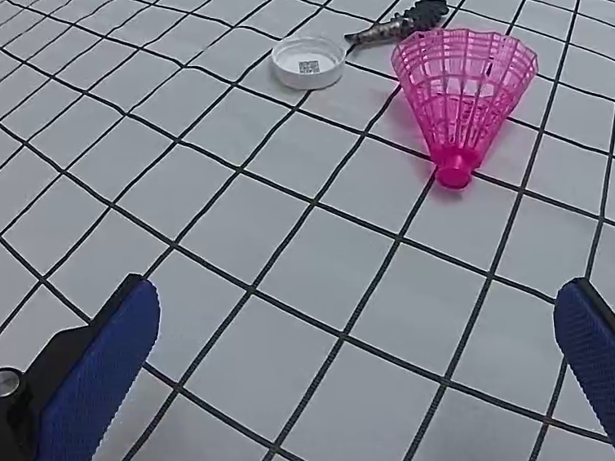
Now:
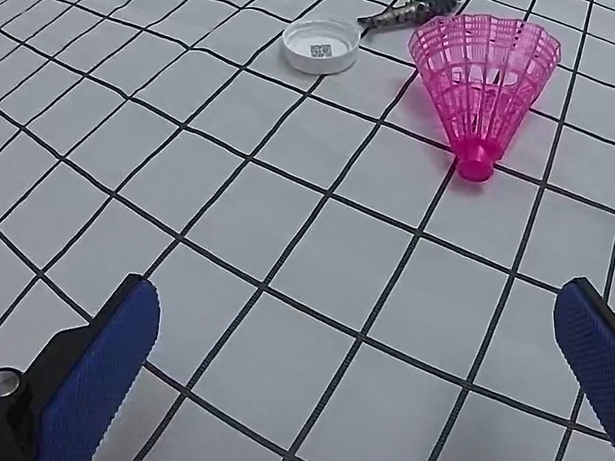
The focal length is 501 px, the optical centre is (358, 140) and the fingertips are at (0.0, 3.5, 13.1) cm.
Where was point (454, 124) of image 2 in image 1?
[434, 134]
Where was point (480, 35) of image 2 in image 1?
[457, 48]
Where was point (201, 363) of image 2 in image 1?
[193, 362]
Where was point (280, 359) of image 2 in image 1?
[266, 358]
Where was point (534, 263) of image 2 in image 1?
[512, 266]
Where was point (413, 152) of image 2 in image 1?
[395, 161]
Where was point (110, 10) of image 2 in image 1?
[108, 30]
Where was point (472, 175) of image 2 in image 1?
[451, 183]
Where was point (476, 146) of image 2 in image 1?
[454, 155]
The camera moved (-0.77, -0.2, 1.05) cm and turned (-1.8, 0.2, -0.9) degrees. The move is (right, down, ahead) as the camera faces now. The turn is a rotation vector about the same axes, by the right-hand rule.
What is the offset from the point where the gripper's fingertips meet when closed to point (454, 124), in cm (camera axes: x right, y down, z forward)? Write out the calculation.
Match in image 1: (434, 134)
Lens distortion: small
Corrected for the turn = (434, 134) rotated by (1.8, -0.2, 0.9) degrees = (432, 119)
Parallax in x = 432 - 454 = -22 px
Pixels from centre = 432 - 358 = 74 px
Depth = (focal length · move right - pixels from centre · move ahead) / parallax = (501 · (-0.77) - 74 · 1.05) / (-22) = (-385.77 - 77.7) / (-22) = -463.47 / (-22) = 21.1 cm
Right of the camera = (x - centre x) · depth / focal length = (454 - 358) · 21.1 / 501 = 4.0 cm
Down from the camera = (y - centre y) · depth / focal length = (124 - 140) · 21.1 / 501 = -0.7 cm
From the fingertips = (right, down, depth) - fingertips = (4.0, -0.7, 21.1) - (0.0, 3.5, 13.1) = (4.0, -4.2, 8.0) cm
Between the fingers? no
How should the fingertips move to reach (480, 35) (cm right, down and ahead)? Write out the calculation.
Match in image 1: (457, 48)
Lens distortion: small
Corrected for the turn = (457, 48) rotated by (1.8, -0.2, 0.9) degrees = (457, 33)
Parallax in x = 457 - 480 = -23 px
Pixels from centre = 457 - 358 = 99 px
Depth = (focal length · move right - pixels from centre · move ahead) / parallax = (501 · (-0.77) - 99 · 1.05) / (-23) = (-385.77 - 103.95) / (-23) = -489.72 / (-23) = 21.3 cm
Right of the camera ≈ 5.4 cm
Down from the camera ≈ -4.6 cm
From the fingertips = (right, down, depth) - fingertips = (5.4, -4.6, 21.3) - (0.0, 3.5, 13.1) = (5.4, -8.1, 8.2) cm
Between the fingers? no
